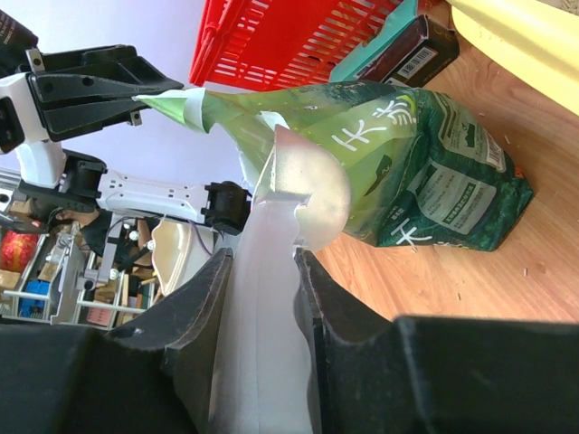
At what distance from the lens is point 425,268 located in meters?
0.41

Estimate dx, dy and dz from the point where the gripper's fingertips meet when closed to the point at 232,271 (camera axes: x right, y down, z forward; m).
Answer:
(-0.003, 0.001, -0.020)

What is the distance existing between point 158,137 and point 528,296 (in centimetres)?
86.1

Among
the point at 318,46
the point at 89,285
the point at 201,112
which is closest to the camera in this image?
the point at 201,112

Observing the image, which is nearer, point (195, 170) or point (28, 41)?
point (28, 41)

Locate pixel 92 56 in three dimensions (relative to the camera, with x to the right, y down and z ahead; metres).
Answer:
(-0.181, -0.148, 0.342)

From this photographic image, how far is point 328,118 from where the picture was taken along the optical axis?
0.28 m

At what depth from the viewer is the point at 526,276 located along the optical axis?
314 millimetres

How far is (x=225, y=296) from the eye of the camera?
11.8 centimetres

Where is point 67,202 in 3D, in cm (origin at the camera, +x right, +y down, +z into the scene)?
(-38.3, -2.6, 64.2)

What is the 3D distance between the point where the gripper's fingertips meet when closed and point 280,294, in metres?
0.03

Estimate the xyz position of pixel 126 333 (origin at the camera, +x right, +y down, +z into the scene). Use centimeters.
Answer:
(-3.1, 2.2, 7.2)

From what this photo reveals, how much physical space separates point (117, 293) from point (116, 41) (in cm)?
374.6

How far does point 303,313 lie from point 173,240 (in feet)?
4.10

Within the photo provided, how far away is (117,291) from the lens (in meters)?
4.04

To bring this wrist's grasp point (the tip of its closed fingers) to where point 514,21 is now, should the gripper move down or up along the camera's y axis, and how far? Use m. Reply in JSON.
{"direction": "up", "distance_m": 0.116}

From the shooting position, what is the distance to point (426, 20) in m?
0.42

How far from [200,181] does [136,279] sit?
3.38 m

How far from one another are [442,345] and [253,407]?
0.223 ft

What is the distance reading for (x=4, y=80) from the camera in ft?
1.03

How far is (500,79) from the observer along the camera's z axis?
0.38 m

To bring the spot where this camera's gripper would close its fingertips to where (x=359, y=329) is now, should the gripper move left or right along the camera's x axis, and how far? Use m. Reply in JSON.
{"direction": "right", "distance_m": 0.030}

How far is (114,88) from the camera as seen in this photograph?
1.070ft

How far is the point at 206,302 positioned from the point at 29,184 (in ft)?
2.18

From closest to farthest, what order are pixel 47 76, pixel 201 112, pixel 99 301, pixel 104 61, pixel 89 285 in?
pixel 201 112 → pixel 47 76 → pixel 104 61 → pixel 89 285 → pixel 99 301

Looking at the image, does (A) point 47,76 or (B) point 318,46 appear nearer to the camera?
(A) point 47,76

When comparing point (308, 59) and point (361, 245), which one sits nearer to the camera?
point (361, 245)
